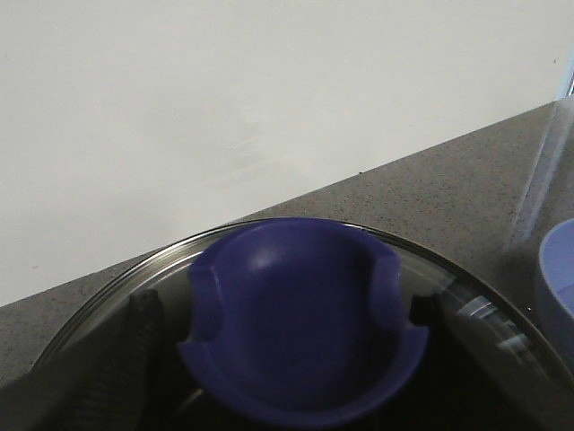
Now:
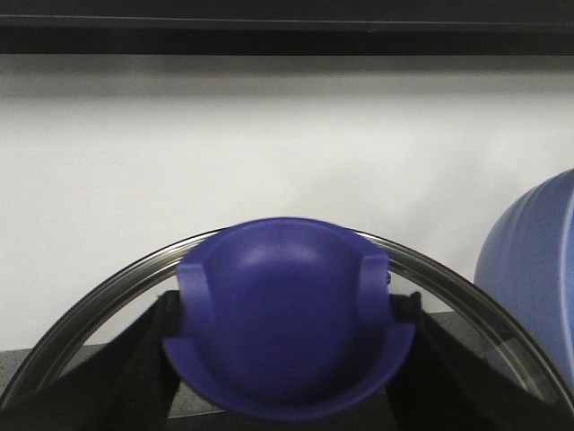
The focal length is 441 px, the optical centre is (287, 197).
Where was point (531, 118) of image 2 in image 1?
out of view
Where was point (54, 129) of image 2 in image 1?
out of view
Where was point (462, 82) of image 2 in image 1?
out of view
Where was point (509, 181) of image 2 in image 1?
[225, 40]
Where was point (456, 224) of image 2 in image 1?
[176, 112]
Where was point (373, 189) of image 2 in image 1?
[17, 81]
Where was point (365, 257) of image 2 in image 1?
moved
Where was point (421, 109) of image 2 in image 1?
out of view
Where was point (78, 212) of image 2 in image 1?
out of view
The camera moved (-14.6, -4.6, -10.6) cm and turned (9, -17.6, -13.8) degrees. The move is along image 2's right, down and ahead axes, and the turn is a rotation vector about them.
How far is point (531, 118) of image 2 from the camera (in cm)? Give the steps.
Match in image 1: out of view, so can't triangulate
Depth by eye ~ 43.3 cm
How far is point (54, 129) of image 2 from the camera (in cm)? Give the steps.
Match in image 1: out of view, so can't triangulate
Depth by eye ~ 35.9 cm
